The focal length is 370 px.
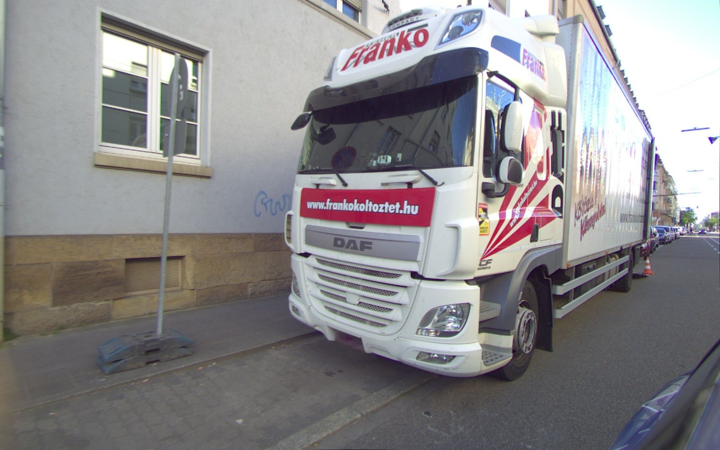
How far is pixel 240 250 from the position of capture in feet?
20.2

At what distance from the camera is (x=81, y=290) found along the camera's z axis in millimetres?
4601

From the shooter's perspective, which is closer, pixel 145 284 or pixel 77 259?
pixel 77 259

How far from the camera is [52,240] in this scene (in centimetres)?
440

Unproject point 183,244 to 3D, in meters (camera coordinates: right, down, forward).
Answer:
(-2.54, 0.34, 5.54)

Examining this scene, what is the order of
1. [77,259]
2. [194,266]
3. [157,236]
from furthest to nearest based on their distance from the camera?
[194,266] → [157,236] → [77,259]

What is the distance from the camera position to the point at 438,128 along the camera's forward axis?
311 cm

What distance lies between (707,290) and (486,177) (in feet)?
31.2

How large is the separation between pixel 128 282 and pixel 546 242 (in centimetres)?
533

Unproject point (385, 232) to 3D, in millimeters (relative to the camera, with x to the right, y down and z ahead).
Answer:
(269, 99, 3292)

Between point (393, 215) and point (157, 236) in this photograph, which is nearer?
point (393, 215)

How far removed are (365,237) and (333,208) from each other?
526 mm

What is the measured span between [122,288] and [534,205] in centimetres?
512

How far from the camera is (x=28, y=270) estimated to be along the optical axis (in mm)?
4237

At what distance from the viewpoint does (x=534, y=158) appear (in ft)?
12.4

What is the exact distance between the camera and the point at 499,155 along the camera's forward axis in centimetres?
381

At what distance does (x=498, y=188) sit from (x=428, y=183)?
604mm

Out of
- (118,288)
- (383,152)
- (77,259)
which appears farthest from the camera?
(118,288)

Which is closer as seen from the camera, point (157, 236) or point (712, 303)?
point (157, 236)

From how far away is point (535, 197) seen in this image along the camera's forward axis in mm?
3817

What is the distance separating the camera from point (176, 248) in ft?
17.9

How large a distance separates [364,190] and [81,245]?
3703mm

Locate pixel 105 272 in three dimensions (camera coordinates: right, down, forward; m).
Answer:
(-3.21, 0.64, 4.79)
